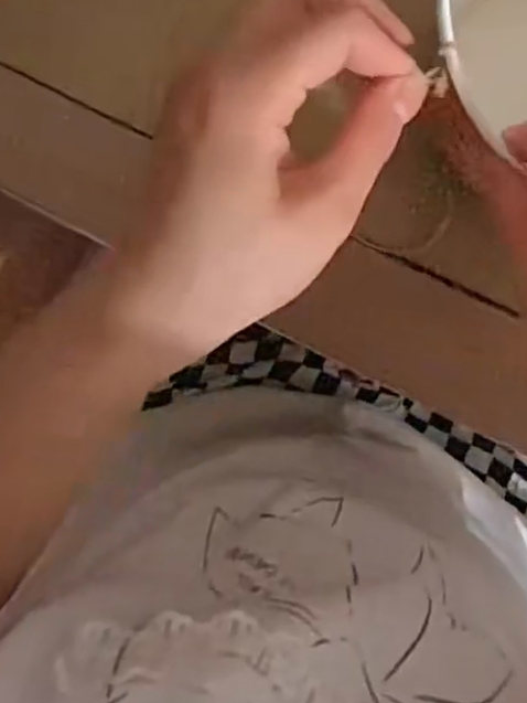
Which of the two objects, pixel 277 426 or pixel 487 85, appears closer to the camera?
pixel 487 85

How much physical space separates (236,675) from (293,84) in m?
0.184

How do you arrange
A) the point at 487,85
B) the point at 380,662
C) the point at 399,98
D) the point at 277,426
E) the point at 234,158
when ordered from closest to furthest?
the point at 234,158 → the point at 399,98 → the point at 380,662 → the point at 487,85 → the point at 277,426

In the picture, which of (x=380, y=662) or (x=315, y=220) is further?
(x=380, y=662)

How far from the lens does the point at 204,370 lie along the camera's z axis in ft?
1.736

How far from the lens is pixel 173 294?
0.213 m

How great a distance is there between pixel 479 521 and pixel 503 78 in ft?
0.898

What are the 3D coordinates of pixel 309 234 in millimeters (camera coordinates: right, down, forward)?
(13, -34, 213)

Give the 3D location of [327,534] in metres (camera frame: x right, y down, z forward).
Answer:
(0.031, 0.081, 0.363)

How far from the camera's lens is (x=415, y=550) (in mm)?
394

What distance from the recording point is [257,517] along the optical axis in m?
0.381

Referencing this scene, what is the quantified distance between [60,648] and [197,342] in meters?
0.124

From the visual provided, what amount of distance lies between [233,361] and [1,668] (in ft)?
0.949

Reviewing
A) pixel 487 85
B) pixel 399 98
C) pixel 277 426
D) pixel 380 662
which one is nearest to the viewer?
pixel 399 98

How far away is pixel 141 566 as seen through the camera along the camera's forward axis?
36.8 cm

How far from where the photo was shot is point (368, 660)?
0.989 ft

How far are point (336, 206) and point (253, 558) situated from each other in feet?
0.671

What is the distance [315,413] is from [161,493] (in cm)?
13.0

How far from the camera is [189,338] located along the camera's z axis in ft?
0.722

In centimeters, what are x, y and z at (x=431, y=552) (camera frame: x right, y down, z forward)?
(8.8, 10.0, 40.1)

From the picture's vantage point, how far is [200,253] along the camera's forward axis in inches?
8.19

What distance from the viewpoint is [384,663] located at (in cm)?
30.5
